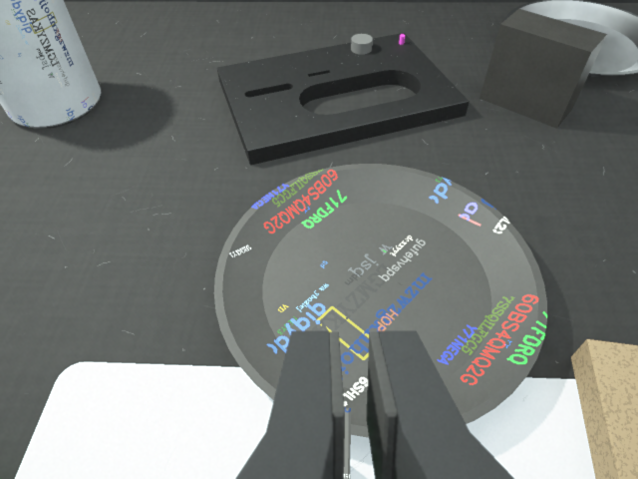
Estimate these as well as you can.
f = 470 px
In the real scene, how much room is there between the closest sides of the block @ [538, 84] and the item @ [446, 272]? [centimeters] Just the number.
12.0

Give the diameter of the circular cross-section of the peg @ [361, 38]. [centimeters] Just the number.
1.9

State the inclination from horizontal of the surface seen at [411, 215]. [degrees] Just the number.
0

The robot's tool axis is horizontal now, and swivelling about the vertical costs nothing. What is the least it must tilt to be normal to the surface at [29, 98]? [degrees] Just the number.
0

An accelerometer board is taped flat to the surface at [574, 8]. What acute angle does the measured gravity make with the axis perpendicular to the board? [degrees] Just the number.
34

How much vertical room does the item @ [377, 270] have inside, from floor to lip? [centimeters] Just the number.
1.2

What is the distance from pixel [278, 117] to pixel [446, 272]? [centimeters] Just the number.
17.4

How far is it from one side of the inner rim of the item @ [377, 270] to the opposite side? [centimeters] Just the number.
17.0

